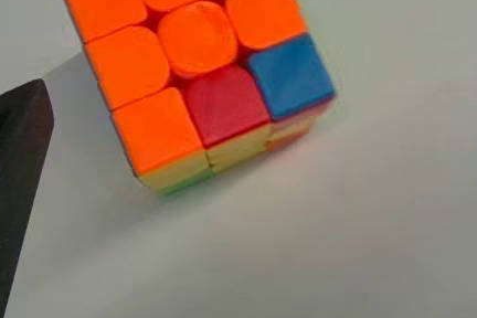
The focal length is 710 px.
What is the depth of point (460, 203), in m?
0.244
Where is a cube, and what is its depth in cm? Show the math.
Pixel: (188, 18)
Edges: (103, 92), (301, 13)
Apparent span = √((301 − 103)² + (92 − 13)²) = 213 px
Physical span ≈ 5.5 cm
Distance = focal length × physical span ÷ apparent span = 710 × 5.5 ÷ 213 = 18.3 cm
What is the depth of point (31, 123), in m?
0.108
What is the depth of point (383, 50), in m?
0.253
